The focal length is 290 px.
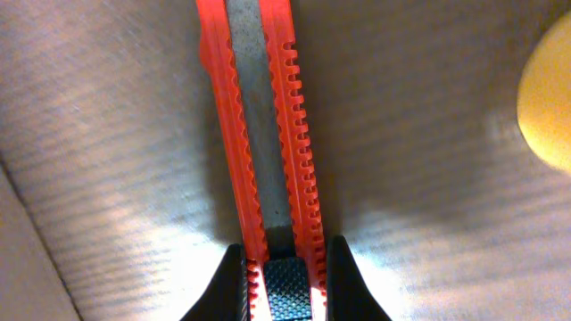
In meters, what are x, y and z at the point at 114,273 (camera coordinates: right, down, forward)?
(-0.064, 0.044, 0.110)

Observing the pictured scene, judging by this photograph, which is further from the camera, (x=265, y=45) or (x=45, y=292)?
(x=45, y=292)

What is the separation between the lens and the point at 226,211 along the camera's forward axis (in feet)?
0.329

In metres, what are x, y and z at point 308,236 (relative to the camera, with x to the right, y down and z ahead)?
(0.008, 0.025, 0.094)

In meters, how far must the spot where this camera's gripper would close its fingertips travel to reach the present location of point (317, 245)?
0.013

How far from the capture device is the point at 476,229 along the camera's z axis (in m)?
0.096

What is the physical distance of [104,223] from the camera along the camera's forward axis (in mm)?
104

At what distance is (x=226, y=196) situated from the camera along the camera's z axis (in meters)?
0.099

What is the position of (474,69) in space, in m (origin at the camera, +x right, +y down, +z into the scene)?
(0.056, -0.026, 0.083)

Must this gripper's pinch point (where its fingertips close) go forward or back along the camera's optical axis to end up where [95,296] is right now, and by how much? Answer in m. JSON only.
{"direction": "forward", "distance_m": 0.018}

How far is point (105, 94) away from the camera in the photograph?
0.303ft

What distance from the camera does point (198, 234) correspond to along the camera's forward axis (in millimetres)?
103

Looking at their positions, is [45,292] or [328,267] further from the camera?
[45,292]

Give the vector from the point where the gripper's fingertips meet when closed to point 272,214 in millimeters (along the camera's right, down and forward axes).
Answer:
(-3, -17, 1)

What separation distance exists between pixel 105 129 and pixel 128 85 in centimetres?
1.7

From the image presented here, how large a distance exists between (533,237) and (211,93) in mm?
116

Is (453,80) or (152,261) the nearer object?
(453,80)

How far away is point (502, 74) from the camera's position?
0.083 meters

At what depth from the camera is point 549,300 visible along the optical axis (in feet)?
0.331

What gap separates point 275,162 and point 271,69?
0.093ft

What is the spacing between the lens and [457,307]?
0.342 ft

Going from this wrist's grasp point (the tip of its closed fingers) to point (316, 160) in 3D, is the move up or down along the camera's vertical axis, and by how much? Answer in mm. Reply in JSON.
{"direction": "up", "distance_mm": 34}

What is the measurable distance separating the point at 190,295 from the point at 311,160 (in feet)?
0.233

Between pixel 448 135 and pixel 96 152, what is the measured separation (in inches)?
4.51

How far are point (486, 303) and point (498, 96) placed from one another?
0.240ft
